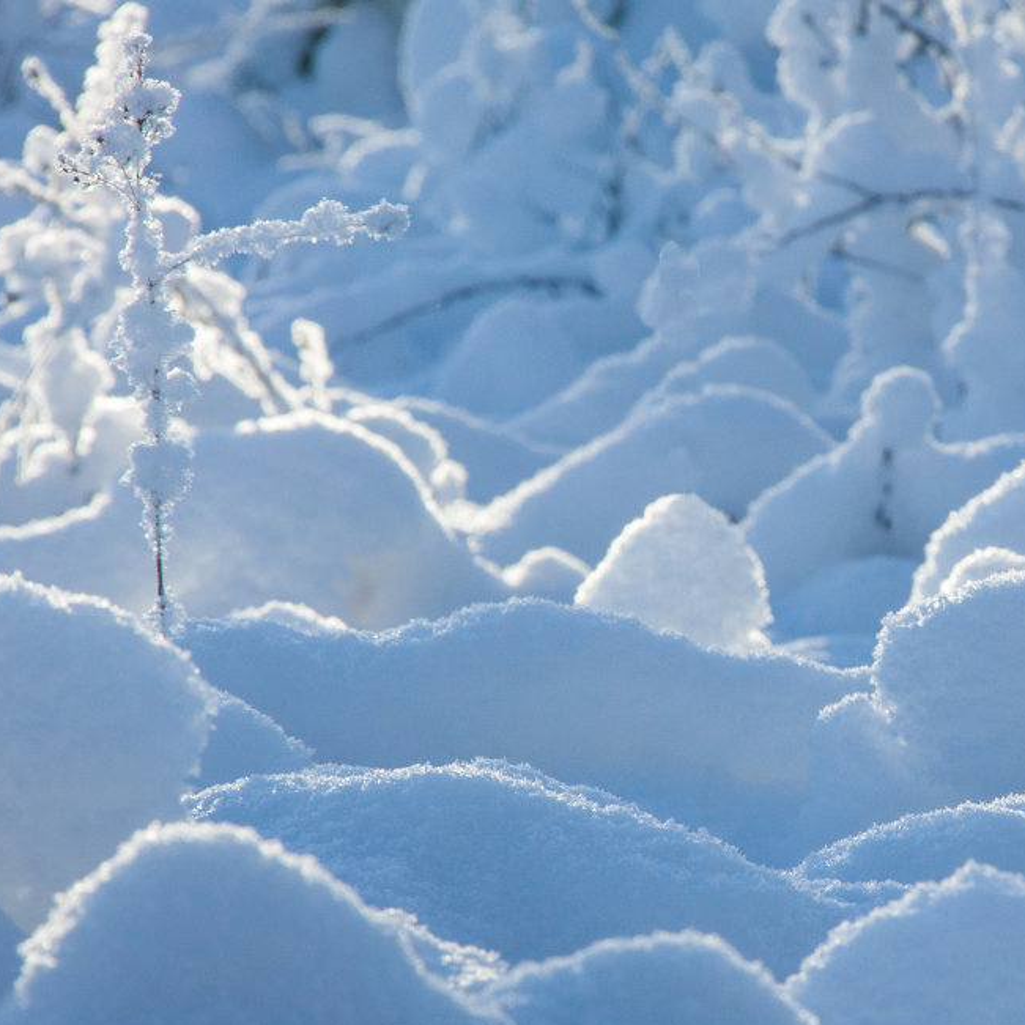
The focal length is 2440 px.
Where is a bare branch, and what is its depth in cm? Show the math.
Pixel: (471, 293)
Edge pixels: (334, 339), (591, 281)
Span in pixels = √((591 − 334)² + (339 − 281)²) = 263 px
Physical span ≈ 36.2 cm
Distance from the camera = focal length × physical span / span in pixels = 2440 × 36.2 / 263 = 335.8 cm
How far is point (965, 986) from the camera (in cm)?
117.3
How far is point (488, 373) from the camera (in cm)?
305.3
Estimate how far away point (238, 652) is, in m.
1.512
